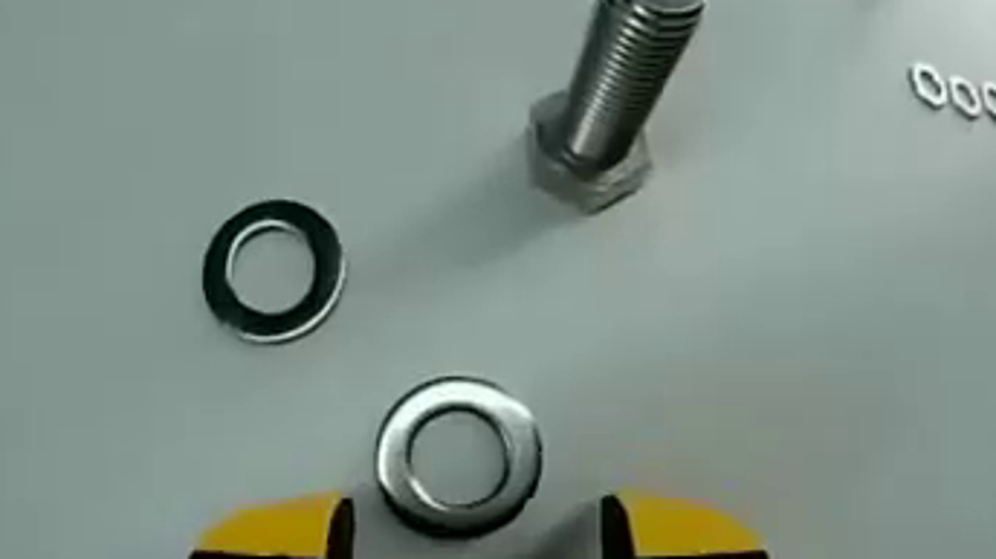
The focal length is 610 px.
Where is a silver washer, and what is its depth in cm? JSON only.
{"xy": [447, 395], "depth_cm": 13.5}
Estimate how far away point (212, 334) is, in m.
0.139
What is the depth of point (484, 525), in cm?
12.5
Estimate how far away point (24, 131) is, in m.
0.158
